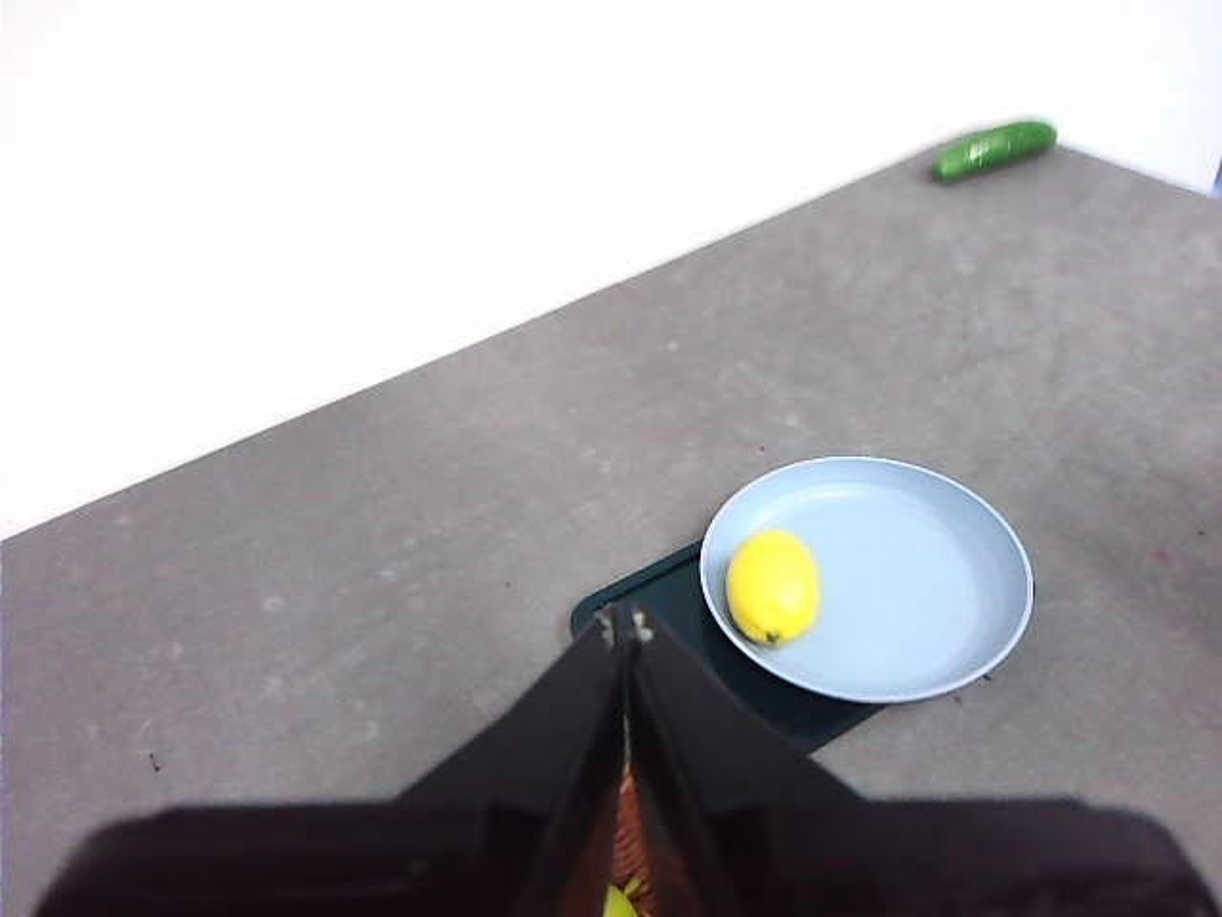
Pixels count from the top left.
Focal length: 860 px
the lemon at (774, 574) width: 6 centimeters
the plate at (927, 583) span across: 20 centimeters
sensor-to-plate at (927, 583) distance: 57 centimeters
